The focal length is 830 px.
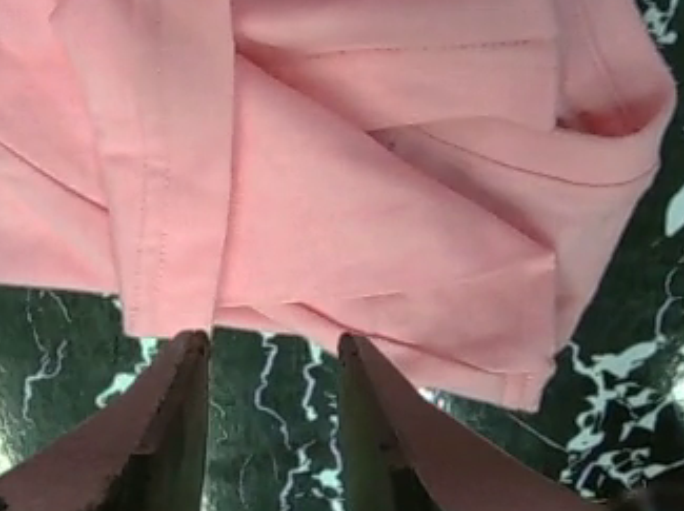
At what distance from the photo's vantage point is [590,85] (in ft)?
0.683

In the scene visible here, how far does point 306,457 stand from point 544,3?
17.7 centimetres

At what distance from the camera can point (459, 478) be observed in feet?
0.271

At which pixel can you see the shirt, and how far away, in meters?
(228,5), 0.180 meters

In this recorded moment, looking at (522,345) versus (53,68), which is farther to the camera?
(522,345)

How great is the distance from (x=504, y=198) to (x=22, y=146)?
0.428ft

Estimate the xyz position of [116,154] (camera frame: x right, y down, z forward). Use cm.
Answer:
(-5.9, -2.6, 21.2)

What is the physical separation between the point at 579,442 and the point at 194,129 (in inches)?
6.69

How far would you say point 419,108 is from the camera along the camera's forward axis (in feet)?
0.686

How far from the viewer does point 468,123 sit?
0.212 m

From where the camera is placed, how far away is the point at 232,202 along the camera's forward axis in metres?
0.218

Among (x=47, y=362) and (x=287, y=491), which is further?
(x=287, y=491)

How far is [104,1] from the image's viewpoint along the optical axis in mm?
185

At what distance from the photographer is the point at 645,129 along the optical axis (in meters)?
0.207

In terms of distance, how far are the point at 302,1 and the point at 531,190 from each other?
79 mm

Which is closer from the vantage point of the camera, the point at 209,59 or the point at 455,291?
the point at 209,59

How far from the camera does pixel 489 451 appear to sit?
0.304ft

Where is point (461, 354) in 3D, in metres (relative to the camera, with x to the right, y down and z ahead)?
(0.035, 0.029, 0.244)
